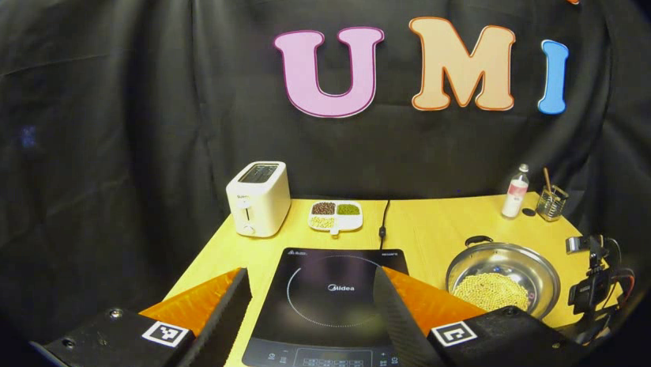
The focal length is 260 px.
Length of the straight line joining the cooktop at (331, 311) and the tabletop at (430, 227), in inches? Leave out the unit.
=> 16.0
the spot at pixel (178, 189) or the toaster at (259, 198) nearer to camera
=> toaster at (259, 198)
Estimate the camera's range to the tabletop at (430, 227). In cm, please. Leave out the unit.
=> 65.7
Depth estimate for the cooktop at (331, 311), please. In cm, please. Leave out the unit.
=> 38.1
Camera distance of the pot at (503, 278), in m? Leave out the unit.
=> 0.415
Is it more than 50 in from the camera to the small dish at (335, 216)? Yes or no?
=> no
